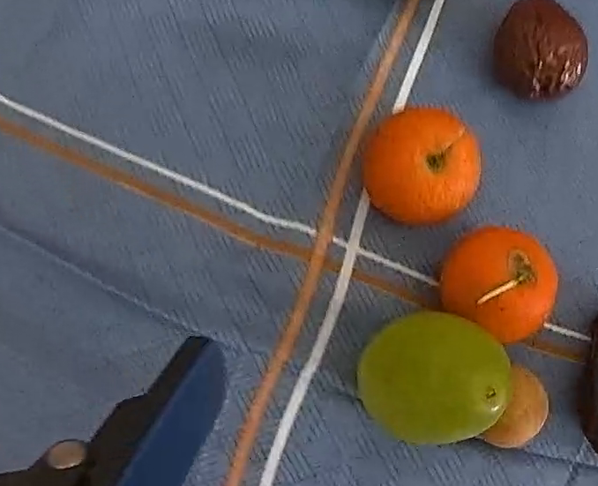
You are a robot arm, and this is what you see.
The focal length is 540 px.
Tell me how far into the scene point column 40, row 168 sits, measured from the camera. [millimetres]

164

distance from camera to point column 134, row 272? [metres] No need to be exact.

0.16

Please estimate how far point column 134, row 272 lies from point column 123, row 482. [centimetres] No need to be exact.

10

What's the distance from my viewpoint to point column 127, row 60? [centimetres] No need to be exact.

17

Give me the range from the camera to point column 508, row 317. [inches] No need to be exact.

6

